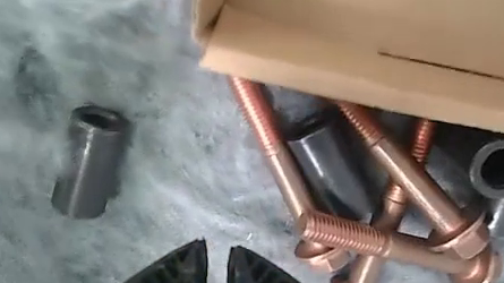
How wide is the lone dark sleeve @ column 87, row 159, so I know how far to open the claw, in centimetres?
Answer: 1.8
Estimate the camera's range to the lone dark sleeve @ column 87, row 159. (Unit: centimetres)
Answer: 17.4
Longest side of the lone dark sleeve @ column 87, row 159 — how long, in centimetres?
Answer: 4.0
